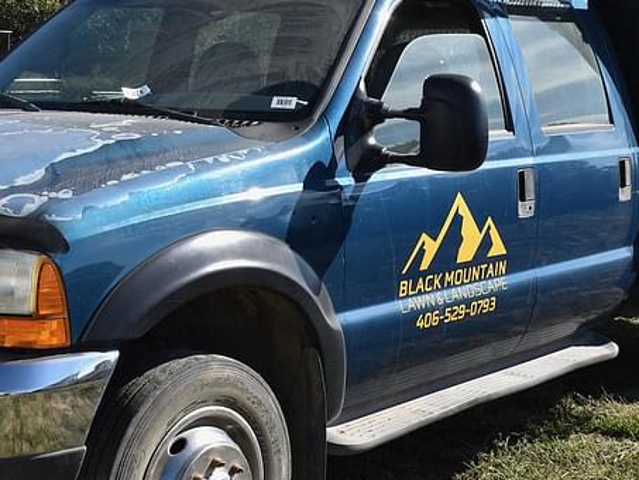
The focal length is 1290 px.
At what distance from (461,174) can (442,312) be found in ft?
1.62

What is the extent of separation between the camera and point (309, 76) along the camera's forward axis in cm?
426

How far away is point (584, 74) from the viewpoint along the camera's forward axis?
219 inches

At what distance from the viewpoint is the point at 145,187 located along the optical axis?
11.5 feet

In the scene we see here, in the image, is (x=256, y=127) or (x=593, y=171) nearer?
(x=256, y=127)

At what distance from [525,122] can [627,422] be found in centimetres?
176

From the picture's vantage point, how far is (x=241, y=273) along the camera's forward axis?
12.1ft

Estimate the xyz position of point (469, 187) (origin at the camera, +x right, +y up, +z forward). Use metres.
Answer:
(0.53, 0.19, 4.64)

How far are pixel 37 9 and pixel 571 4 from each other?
35.3m

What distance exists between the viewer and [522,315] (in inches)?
198

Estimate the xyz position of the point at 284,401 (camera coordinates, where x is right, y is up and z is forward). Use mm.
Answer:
(-114, -515, 4121)

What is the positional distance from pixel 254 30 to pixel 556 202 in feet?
4.70

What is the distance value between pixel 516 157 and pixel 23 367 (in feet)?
7.66

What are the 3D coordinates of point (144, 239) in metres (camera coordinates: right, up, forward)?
(-0.48, 0.00, 3.47)

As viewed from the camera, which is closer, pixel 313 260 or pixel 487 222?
pixel 313 260

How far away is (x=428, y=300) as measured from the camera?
4489 mm

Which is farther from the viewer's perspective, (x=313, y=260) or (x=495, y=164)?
(x=495, y=164)

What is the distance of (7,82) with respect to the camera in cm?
479

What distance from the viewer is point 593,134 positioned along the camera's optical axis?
5.47 metres

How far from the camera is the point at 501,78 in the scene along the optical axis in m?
4.98

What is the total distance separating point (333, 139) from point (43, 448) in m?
1.43
